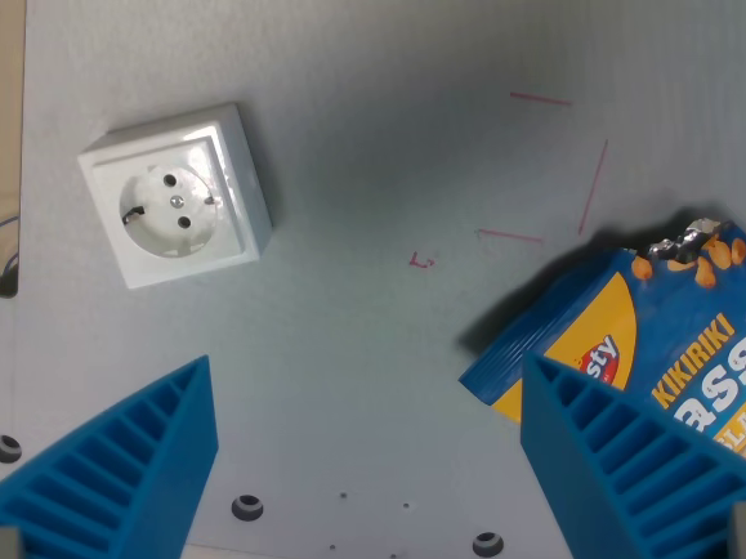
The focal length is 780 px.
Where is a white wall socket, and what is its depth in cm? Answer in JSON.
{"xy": [173, 180], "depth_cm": 34.0}
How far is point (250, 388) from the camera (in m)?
0.417
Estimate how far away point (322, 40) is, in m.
0.345
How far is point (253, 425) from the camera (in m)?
0.426
